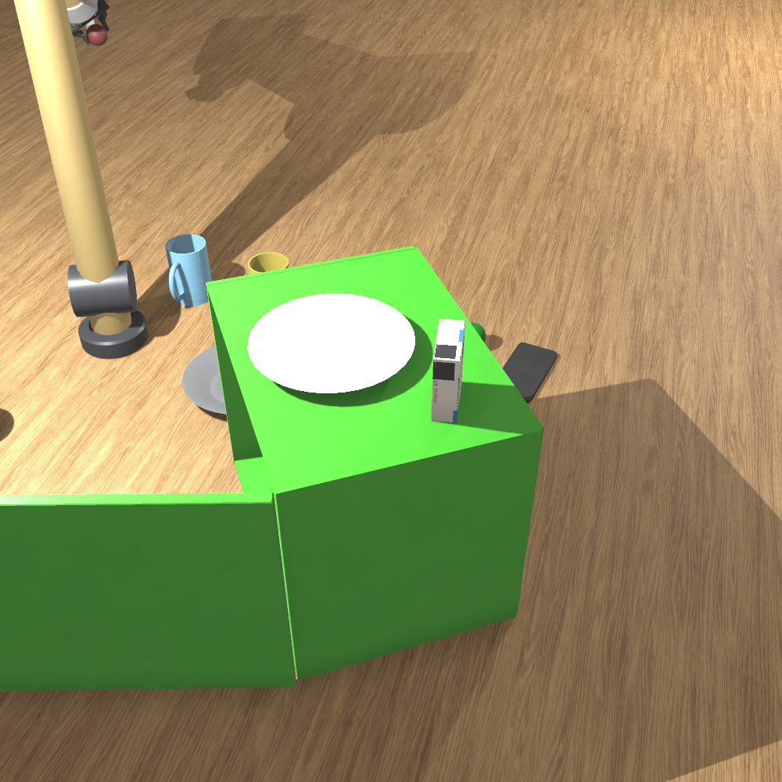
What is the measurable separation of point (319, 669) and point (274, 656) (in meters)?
0.074

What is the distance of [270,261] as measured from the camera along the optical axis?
1.631 m

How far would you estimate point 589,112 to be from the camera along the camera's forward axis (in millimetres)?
2365

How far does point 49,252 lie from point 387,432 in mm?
1169

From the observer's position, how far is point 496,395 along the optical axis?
98.0 centimetres

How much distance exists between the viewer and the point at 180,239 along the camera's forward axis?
5.445ft

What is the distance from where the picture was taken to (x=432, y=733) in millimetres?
1017

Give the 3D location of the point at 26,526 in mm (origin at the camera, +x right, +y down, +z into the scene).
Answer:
(-354, 132, 875)

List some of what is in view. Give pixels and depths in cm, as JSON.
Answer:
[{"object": "phone", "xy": [529, 368], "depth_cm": 151.6}, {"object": "mug", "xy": [188, 269], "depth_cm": 162.5}]

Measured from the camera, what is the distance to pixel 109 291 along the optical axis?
4.872 feet

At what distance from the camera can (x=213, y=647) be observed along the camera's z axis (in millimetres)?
1005

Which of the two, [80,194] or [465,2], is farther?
[465,2]

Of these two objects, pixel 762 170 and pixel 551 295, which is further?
pixel 762 170

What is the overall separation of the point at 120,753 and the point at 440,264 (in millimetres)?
1098

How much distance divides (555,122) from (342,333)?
1484 millimetres

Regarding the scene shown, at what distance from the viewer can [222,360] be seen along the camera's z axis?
122.7cm

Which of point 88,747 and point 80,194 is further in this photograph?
point 80,194

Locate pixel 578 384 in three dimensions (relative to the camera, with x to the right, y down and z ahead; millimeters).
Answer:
(312, -11, 1497)
